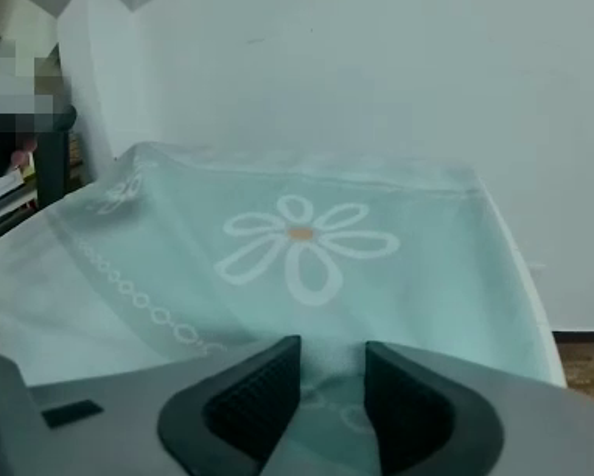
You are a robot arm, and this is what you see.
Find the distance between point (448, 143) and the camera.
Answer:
488 millimetres
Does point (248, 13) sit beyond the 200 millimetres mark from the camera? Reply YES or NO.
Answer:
YES
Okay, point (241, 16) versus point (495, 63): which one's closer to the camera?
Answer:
point (495, 63)
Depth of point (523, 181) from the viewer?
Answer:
441 millimetres
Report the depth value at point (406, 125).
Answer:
510 millimetres
